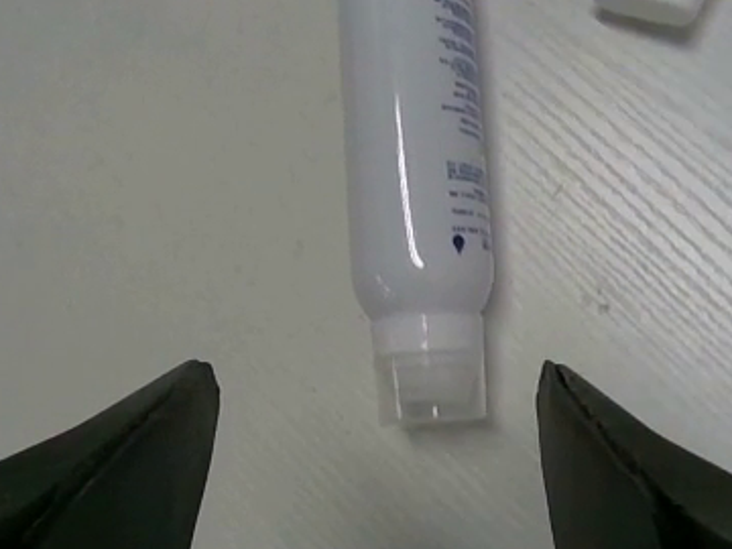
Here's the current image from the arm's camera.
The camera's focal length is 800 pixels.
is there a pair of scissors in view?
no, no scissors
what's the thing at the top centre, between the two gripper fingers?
a white plastic bottle or tube
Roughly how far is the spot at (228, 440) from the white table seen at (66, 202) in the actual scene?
Best guess: 12.1 cm.
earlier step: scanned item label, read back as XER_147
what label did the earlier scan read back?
XER_147
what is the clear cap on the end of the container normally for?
It covers the opening to keep the contents clean and stop leaks.
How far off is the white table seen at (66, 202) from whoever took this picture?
Estimated at 32.7 cm.
